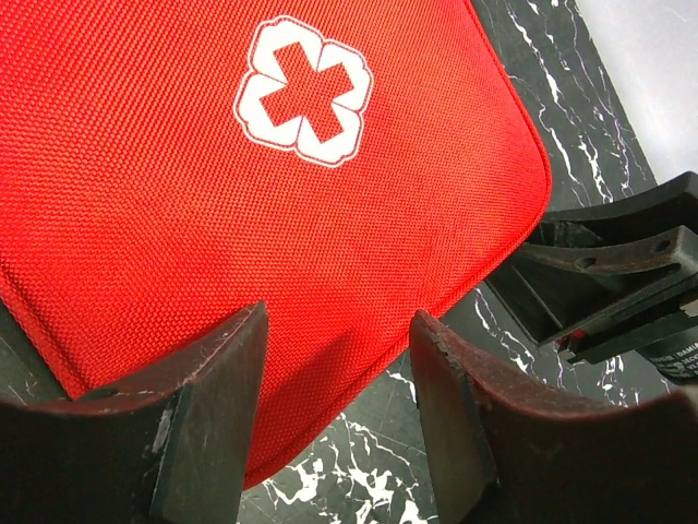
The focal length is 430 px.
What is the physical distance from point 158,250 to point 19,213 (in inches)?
1.56

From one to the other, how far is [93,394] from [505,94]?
236 mm

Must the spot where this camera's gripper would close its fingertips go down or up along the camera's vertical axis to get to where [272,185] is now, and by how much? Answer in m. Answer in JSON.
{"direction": "up", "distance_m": 0.049}

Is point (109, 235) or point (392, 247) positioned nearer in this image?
point (109, 235)

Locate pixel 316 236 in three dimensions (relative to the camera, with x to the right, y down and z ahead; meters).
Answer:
(-0.009, -0.011, 0.166)

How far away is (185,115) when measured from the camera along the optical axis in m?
0.15

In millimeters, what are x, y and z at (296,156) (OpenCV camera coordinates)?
(-17, -42, 166)

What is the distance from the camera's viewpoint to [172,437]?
0.228ft

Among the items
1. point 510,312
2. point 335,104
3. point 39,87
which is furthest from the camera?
point 510,312

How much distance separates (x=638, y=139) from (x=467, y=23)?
0.41 m

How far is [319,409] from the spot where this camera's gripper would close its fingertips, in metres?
0.04

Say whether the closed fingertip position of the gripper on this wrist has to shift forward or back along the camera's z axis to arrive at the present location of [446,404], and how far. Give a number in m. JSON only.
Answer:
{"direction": "back", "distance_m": 0.055}

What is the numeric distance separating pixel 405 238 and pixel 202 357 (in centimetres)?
11.3

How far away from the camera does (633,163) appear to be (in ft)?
1.61

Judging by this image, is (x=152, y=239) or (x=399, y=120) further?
(x=399, y=120)

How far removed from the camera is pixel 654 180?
512 millimetres

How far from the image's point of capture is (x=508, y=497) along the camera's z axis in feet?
0.21

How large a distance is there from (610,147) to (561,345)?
0.32m

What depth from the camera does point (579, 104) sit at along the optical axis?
445 millimetres

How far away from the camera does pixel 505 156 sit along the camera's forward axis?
224mm

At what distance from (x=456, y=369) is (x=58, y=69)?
14.5 cm

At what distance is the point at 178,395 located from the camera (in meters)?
0.07

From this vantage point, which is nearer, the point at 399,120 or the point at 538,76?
the point at 399,120

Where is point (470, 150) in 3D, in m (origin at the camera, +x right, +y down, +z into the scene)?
(0.064, -0.057, 0.212)

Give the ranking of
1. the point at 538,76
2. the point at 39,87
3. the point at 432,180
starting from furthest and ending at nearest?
the point at 538,76 > the point at 432,180 > the point at 39,87

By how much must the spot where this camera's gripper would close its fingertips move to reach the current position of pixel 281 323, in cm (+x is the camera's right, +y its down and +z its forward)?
(-2.0, 0.3, 0.9)

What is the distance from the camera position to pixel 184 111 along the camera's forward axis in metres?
0.15
